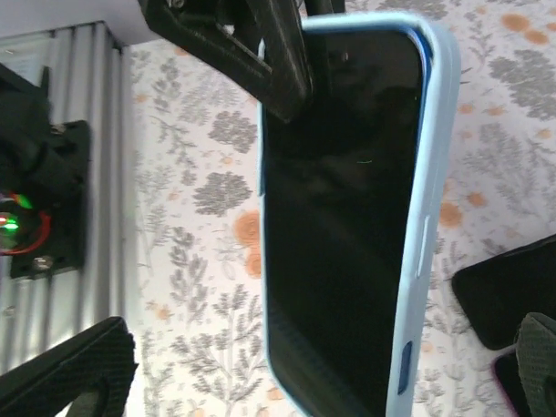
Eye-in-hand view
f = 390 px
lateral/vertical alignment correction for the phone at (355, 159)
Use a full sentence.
Centering the claw on the phone at (355, 159) means moving it 0.7 centimeters to the right and 3.4 centimeters up.
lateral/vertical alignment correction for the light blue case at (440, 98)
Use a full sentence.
Centering the claw on the light blue case means moving it 2.5 centimeters to the right and 5.4 centimeters up.
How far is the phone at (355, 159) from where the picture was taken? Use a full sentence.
In this image, the depth of the phone at (355, 159) is roughly 11.2 centimeters.
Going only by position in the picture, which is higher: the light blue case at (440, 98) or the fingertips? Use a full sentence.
The light blue case at (440, 98) is higher in the picture.
